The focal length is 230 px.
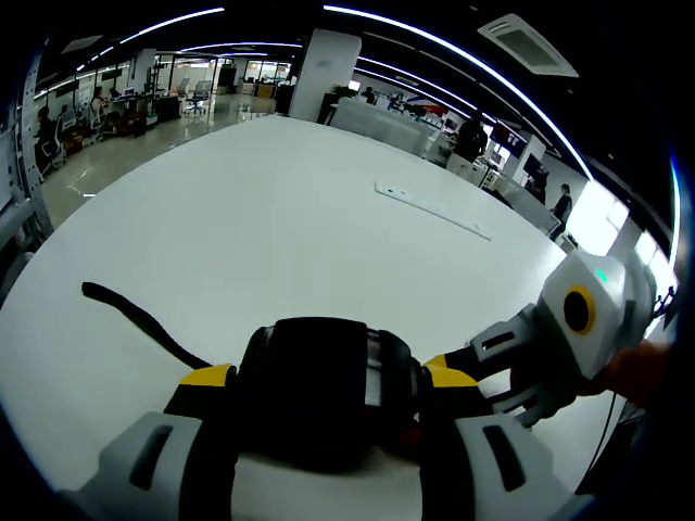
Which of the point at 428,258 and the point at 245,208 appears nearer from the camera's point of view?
the point at 245,208

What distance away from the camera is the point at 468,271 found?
307mm

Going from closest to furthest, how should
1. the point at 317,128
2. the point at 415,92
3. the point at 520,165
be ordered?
1. the point at 317,128
2. the point at 520,165
3. the point at 415,92

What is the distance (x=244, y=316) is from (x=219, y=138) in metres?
0.505

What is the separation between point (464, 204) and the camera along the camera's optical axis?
0.577 metres

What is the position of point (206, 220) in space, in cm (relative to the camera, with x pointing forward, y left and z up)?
(22.6, 14.9, 4.9)

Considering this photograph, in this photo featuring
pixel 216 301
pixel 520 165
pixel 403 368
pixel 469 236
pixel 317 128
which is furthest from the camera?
pixel 520 165

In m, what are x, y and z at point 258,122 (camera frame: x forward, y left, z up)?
(0.659, 0.280, 0.499)

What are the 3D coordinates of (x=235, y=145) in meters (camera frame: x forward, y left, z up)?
(0.424, 0.231, 0.263)

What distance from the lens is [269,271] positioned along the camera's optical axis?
0.202m

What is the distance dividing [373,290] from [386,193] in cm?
25.8

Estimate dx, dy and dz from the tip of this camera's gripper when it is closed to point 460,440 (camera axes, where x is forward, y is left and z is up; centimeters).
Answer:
(-7.0, -3.3, 0.6)

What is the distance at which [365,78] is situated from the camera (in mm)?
4587

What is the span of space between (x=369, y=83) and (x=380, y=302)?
21.729 ft

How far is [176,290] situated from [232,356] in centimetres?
7.7

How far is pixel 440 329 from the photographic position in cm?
20.9

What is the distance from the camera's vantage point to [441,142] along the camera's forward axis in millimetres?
2535

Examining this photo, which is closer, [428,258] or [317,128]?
[428,258]

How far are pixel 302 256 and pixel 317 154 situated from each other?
366 mm

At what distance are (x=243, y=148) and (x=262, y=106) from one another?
5297 millimetres

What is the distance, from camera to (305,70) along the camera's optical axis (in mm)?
3601

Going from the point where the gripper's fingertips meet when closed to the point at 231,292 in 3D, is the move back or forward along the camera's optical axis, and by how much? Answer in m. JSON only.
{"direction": "forward", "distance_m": 0.058}

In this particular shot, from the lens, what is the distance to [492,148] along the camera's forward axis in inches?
102.99

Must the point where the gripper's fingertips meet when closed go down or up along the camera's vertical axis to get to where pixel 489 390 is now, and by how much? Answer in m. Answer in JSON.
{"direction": "down", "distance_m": 0.066}

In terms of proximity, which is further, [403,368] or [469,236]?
[469,236]

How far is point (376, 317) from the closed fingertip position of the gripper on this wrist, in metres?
0.089

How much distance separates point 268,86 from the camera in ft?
14.269
